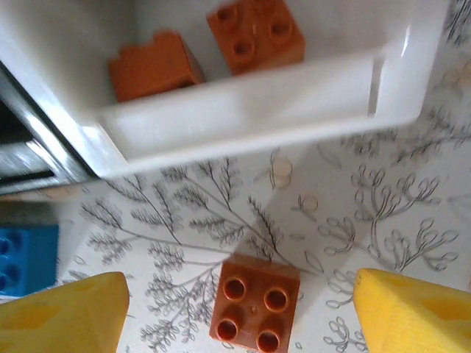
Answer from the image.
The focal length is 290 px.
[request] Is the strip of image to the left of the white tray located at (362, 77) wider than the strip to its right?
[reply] yes
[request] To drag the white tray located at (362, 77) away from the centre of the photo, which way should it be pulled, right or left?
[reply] right
